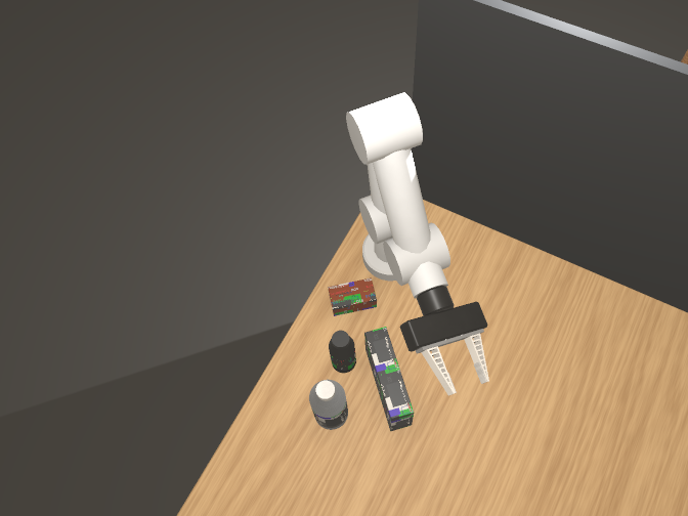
**please estimate depth for the box at (x=352, y=297)
Answer in cm.**
roughly 127 centimetres

**Work out which of pixel (x=460, y=166) and pixel (x=352, y=286) is closer to the camera.**
pixel (x=352, y=286)

**At what distance from the camera does pixel (x=391, y=203) appear? Answer in cm.**
roughly 109 centimetres

**Is the bottle at (x=342, y=351) more distant from the camera than 200 centimetres? True or false?**
false

**Estimate how far from the lens pixel (x=347, y=306) is. Answer in cm.**
roughly 127 centimetres

**Need depth of pixel (x=493, y=40) from the camera. Answer in cm.**
roughly 119 centimetres

